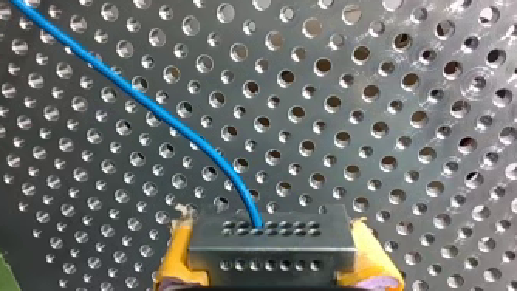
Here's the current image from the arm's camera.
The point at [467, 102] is 0.000 metres above the table.
